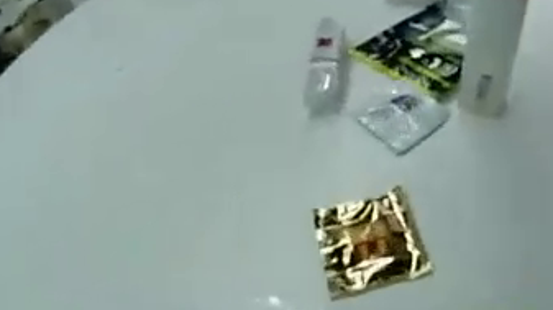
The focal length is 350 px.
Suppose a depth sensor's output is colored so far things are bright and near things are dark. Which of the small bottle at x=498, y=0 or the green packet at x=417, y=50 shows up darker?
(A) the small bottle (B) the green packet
A
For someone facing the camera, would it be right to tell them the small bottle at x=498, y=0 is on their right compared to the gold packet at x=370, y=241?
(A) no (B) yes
A
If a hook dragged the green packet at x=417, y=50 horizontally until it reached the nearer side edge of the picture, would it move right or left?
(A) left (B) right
B
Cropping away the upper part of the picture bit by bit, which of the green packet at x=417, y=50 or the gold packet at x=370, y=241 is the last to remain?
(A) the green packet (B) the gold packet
B
